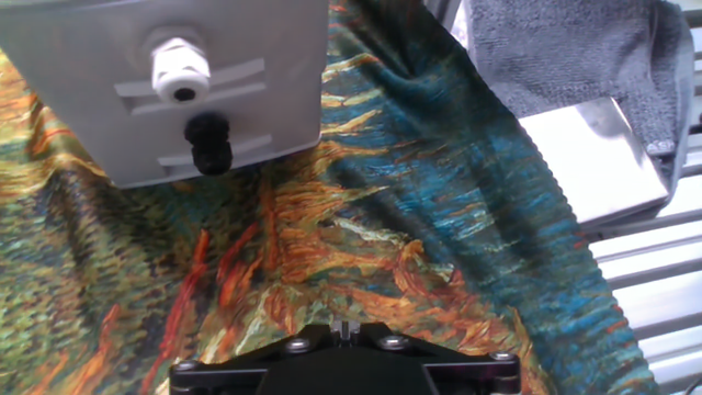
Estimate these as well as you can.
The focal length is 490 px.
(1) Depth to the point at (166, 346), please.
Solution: roughly 34.4 centimeters
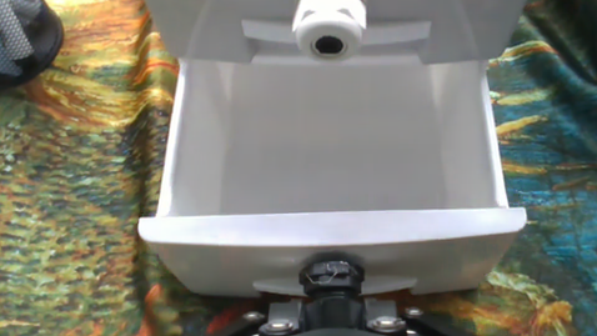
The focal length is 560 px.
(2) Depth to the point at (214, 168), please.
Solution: roughly 34.9 centimeters
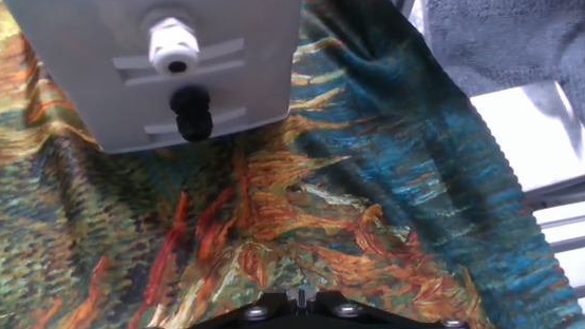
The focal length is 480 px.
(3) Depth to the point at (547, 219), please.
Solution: roughly 41.7 centimeters
